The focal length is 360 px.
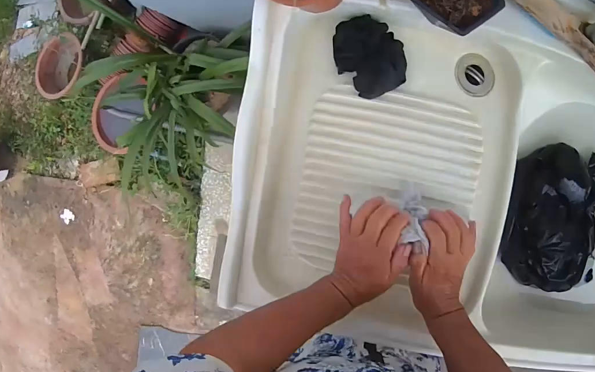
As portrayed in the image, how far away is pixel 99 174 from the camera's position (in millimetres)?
1531

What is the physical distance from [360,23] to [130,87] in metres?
0.840

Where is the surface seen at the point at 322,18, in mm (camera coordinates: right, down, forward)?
(43, -257, 505)

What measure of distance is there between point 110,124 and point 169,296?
33.88 inches

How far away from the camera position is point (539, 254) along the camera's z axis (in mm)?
517

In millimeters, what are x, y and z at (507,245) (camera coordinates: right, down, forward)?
(375, 98, 544)

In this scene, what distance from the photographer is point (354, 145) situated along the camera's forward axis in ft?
1.734

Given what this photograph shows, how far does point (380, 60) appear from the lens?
49.4 cm

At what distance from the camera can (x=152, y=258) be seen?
61.87 inches

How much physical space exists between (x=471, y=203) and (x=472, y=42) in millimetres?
248

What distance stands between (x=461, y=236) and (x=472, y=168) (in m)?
0.128

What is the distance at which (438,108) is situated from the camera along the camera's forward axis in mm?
507

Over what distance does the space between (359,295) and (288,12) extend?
15.37 inches

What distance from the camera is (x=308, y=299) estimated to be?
0.418m

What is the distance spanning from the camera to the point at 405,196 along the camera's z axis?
0.508 meters

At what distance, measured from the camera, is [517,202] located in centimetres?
52.7

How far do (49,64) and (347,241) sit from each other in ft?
6.276

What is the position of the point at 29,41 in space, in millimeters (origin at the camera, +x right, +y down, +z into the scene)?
(-1668, -966, 1656)
